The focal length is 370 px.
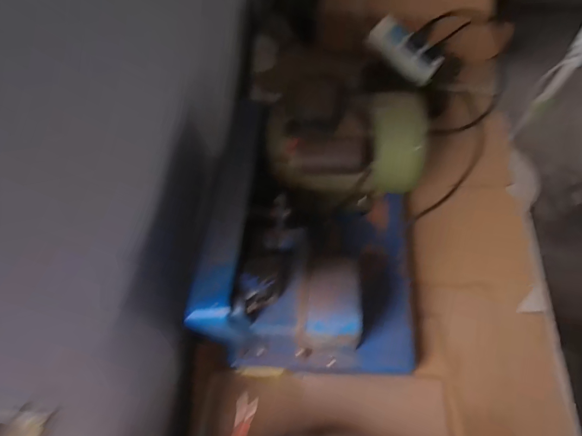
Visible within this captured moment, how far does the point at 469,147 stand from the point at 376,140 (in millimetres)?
315

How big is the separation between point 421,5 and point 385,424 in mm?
797

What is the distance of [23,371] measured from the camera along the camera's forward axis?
0.305 metres

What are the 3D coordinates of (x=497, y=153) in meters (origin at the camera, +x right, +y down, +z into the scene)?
(0.391, -0.123, 0.685)

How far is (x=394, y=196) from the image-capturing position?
62.8cm

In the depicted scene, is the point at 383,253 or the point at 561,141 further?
the point at 561,141

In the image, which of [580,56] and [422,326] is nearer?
[422,326]

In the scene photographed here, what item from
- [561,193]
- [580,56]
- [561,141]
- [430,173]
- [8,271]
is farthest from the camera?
[561,141]

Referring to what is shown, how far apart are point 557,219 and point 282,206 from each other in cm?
140.2

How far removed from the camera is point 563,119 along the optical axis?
6.194ft

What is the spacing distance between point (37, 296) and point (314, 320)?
0.855ft

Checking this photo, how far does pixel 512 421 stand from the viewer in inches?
20.58

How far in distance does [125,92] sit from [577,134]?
7.218ft

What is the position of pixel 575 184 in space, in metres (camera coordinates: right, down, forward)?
(1.147, -0.134, 1.436)

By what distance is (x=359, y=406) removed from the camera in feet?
1.824

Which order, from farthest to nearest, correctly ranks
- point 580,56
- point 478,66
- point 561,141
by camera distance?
point 561,141 → point 580,56 → point 478,66

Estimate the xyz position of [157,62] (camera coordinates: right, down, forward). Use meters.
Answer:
(-0.129, -0.152, 0.375)

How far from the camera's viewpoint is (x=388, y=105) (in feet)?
1.664

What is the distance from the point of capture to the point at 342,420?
550 millimetres

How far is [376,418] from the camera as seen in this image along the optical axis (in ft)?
1.794

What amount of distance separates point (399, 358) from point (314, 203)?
265mm

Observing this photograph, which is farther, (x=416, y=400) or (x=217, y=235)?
(x=416, y=400)

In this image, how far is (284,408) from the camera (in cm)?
54.2
